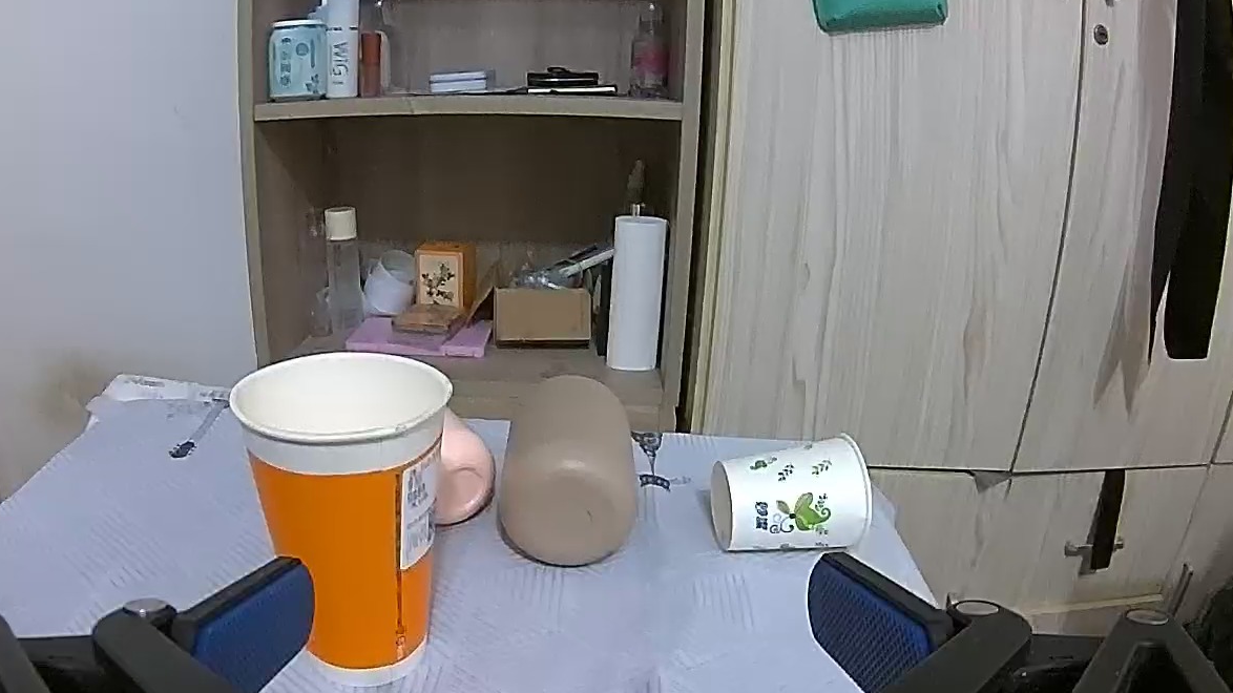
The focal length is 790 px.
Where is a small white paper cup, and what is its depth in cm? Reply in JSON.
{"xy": [805, 496], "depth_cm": 40.9}
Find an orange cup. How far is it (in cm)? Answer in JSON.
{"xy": [367, 444], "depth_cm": 27.0}
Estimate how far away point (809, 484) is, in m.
0.411
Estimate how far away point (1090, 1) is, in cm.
58.5
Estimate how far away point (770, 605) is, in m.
0.388
